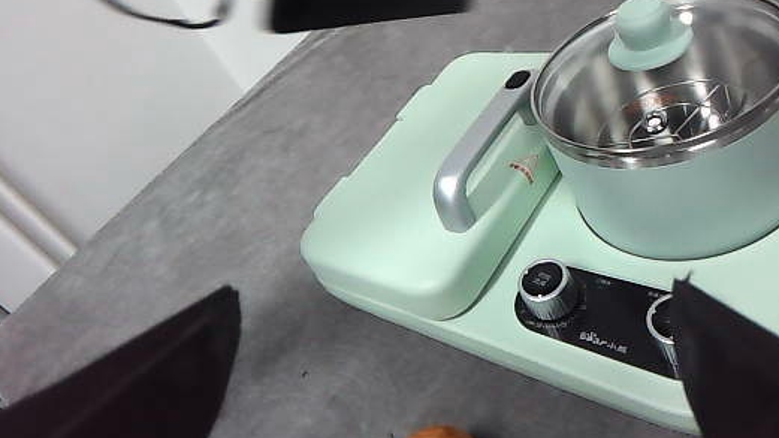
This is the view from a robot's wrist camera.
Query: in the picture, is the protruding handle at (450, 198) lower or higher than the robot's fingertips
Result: higher
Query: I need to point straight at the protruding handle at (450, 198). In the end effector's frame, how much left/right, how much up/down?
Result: left: 0.003 m and down: 0.123 m
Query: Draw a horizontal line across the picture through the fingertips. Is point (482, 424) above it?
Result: no
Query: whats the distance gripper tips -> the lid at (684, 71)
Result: 0.322 m
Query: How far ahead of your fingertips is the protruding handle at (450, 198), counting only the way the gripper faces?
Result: 0.300 m
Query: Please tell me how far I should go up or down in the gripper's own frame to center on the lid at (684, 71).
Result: down: 0.033 m
